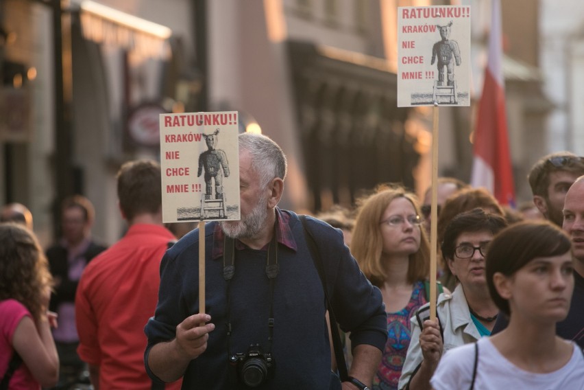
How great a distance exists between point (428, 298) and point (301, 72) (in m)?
40.5

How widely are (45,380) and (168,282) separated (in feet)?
7.02

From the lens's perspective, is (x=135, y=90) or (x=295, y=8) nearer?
(x=135, y=90)

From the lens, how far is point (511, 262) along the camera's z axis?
8.20 metres

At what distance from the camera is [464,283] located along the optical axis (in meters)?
11.3

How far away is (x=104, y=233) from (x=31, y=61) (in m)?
4.89

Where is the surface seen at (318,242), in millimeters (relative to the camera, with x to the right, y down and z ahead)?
(108, 195, 10289)

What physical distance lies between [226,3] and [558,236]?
42.0 metres

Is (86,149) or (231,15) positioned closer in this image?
(86,149)

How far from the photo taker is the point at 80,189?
35.9m

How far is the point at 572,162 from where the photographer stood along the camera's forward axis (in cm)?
1316

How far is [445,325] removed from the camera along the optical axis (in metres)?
11.0

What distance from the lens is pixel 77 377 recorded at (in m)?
19.0

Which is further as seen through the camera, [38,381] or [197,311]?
[38,381]

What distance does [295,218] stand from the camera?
10406 millimetres

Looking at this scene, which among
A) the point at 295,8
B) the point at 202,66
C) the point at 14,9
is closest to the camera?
the point at 14,9

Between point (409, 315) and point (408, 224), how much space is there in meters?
0.83

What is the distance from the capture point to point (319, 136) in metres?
56.4

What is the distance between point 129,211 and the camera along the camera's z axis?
42.8 feet

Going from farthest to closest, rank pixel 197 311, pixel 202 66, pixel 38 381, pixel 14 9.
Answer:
pixel 202 66
pixel 14 9
pixel 38 381
pixel 197 311

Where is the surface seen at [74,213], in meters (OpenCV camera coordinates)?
(-1.80, 0.15, 20.80)

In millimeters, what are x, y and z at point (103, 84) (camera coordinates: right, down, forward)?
(-2756, -1606, 36625)

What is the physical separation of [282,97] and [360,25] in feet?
38.9
